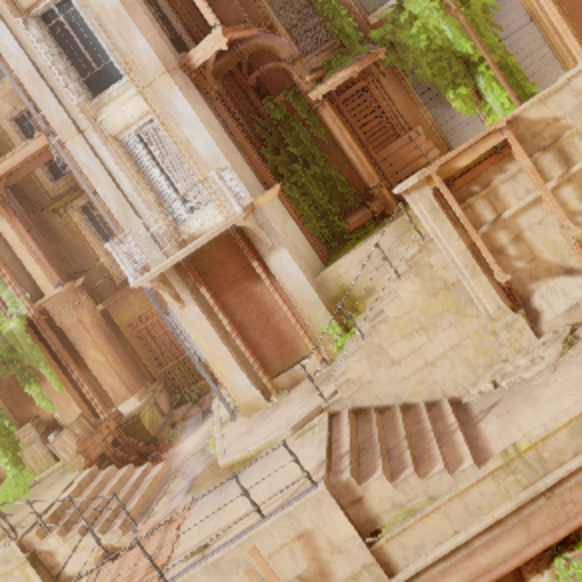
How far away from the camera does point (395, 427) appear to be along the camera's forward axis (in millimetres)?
13548

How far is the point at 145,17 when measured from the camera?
15681 millimetres

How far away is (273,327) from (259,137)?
540 cm

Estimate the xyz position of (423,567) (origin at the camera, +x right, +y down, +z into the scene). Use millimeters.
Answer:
(2324, 4602, 11756)

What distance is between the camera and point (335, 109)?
17.9 m

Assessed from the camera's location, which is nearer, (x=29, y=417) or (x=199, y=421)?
(x=199, y=421)

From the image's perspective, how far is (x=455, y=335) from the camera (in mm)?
13994

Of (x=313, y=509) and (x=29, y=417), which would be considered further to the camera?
(x=29, y=417)

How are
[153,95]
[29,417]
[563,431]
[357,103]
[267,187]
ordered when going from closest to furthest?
[563,431]
[153,95]
[267,187]
[357,103]
[29,417]

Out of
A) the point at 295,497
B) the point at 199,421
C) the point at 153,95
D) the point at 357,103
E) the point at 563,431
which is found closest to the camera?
the point at 563,431

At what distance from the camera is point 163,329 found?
2295cm

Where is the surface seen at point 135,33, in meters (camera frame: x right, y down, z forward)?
(-3.83, -6.39, 15.33)

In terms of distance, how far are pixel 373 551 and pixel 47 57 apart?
13315mm

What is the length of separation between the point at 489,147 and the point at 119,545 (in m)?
12.2

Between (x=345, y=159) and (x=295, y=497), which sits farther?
(x=345, y=159)

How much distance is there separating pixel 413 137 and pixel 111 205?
8.49 metres

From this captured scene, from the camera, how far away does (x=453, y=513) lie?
1164 centimetres

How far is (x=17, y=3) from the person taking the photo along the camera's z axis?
15.8 metres

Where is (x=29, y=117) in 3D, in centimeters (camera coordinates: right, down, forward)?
(-900, -614, 2234)

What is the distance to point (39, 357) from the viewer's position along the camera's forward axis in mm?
21338

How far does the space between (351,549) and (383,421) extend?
3.02 meters

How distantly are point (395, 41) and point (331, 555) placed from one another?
511 inches

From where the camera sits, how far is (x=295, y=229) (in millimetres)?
16641
